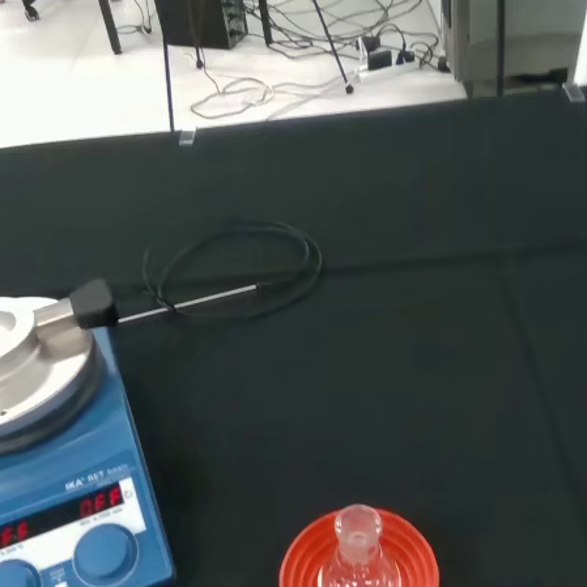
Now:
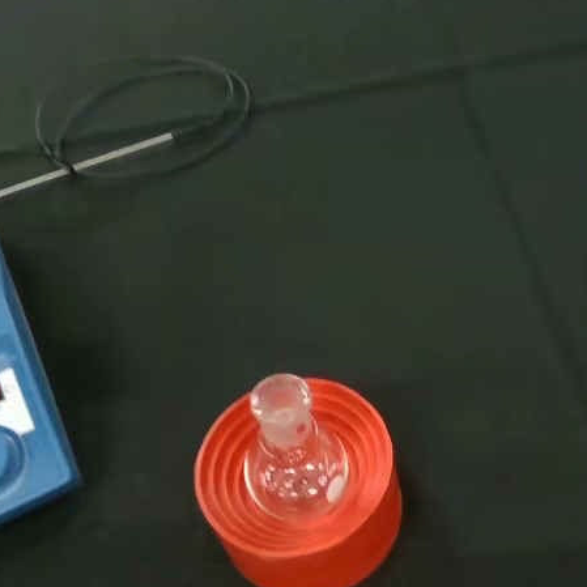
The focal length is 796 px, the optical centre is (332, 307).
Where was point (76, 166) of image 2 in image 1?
[176, 306]
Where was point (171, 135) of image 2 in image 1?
[256, 286]
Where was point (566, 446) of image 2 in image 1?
[577, 586]
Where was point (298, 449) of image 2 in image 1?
[364, 567]
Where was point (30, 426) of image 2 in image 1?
[143, 528]
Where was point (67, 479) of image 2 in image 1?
[169, 574]
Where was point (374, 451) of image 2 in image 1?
[423, 575]
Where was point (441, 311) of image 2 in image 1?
[477, 460]
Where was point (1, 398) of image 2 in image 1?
[121, 502]
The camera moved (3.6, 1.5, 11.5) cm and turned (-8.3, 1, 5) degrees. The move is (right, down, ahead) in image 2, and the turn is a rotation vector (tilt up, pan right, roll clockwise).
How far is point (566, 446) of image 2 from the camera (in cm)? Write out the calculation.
In image 1: (577, 586)
Lens distortion: small
Corrected for the turn = (577, 586) rotated by (8.3, -1, -5) degrees = (571, 440)
Disparity in y = 440 − 446 = -6 px, too small to triangulate
Depth ≈ 41.4 cm
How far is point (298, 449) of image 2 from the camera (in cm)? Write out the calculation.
In image 1: (364, 567)
Lens distortion: small
Corrected for the turn = (364, 567) rotated by (8.3, -1, -5) degrees = (366, 441)
Disparity in x = 366 − 298 = 68 px
Pixels from centre = 366 − 332 = 34 px
Depth = (focal length × move right − pixels from centre × move ahead) ÷ disparity = (796 × 3.6 − 34 × 11.5) ÷ 68 = (2865.6 − 391) ÷ 68 = 2474.6 ÷ 68 = 36.4 cm
